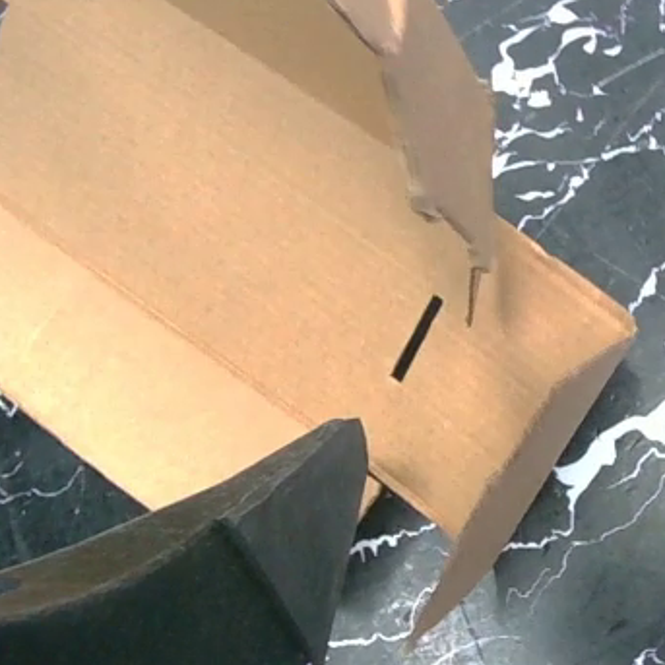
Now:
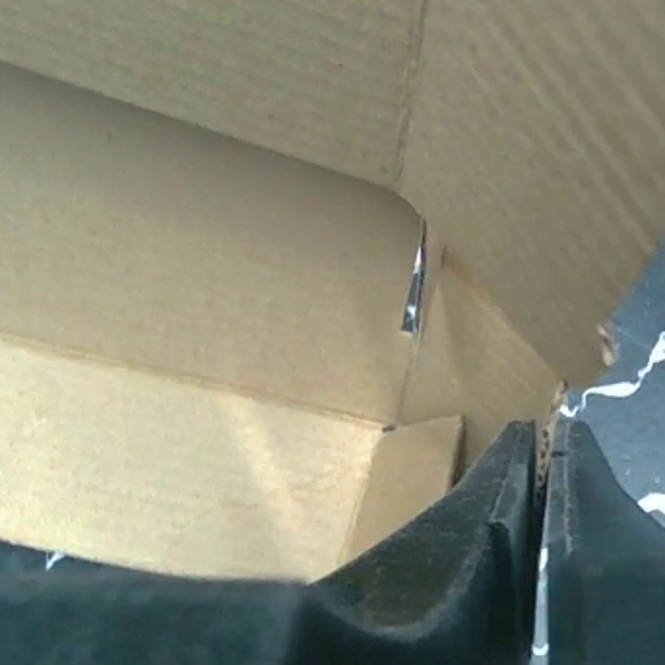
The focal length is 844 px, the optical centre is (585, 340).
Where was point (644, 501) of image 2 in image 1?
[625, 422]
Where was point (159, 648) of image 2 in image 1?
on the gripper
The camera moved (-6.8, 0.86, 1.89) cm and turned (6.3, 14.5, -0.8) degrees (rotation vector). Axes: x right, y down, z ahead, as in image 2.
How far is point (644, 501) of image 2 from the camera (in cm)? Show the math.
In image 1: (625, 422)
Lens distortion: small
With the camera's turn undone = (625, 422) rotated by (-6.3, -14.5, 0.8) degrees = (406, 519)
Parallax in x = 406 - 644 = -238 px
Pixels from centre = 406 - 585 = -179 px
Depth = (focal length * move right - pixels from centre * move ahead) / parallax = (844 * (-6.8) - (-179) * 1.89) / (-238) = (-5739.2 - (-338.31)) / (-238) = -5400.89 / (-238) = 22.7 cm
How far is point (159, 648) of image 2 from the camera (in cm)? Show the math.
In image 1: it moves with the camera, so can't triangulate
Depth ~ 3.2 cm
